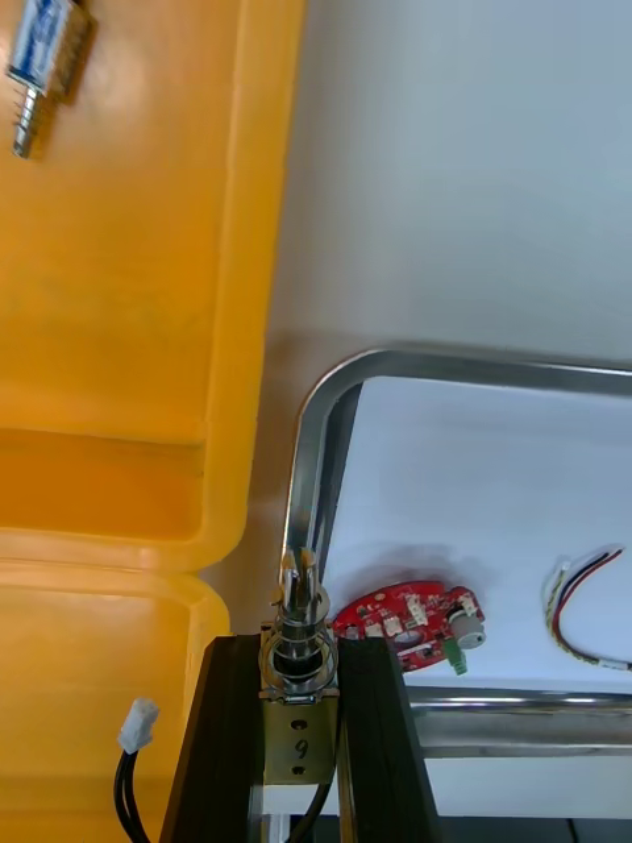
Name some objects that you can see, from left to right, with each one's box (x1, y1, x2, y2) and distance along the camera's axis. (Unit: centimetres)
orange plastic bin: [0, 0, 303, 843], 21.0 cm
metal tray: [283, 346, 632, 756], 32.4 cm
red circuit board: [333, 581, 485, 672], 27.7 cm
thin multicolored wire cable: [545, 548, 632, 672], 30.2 cm

